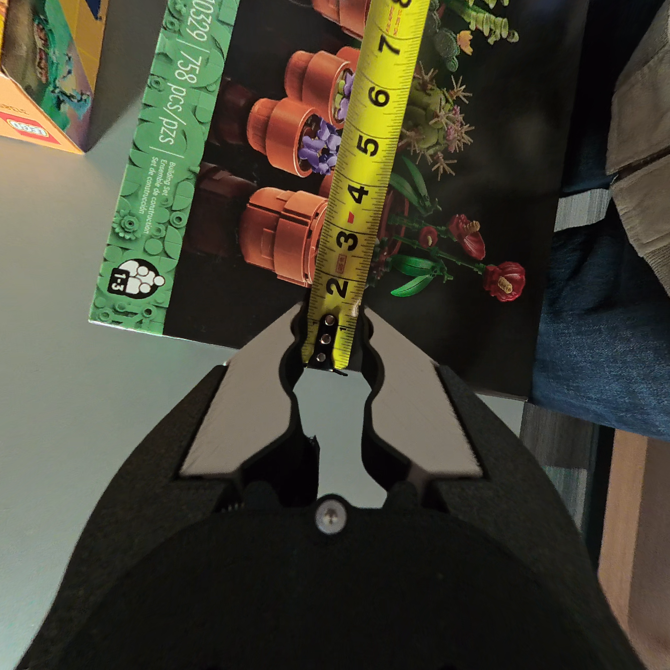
the point at (469,423) z-depth - 7.4 cm
the point at (238,59) distance from viewpoint - 14.7 cm
viewer distance to the point at (633,141) - 20.4 cm
more distant: the point at (564,344) or the point at (385,556) - the point at (564,344)
